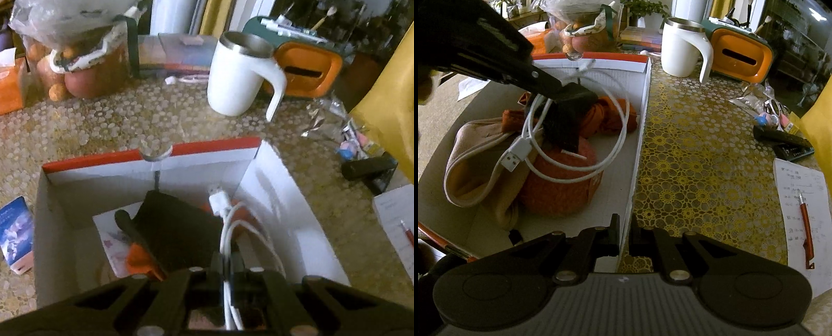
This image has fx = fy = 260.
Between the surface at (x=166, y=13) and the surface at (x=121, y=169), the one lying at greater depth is the surface at (x=166, y=13).
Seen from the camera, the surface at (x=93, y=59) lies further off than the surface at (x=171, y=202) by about 120 millimetres.
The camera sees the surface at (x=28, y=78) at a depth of 374 millimetres.
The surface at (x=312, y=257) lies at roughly 189 millimetres from the camera.
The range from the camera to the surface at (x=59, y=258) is 183 millimetres.
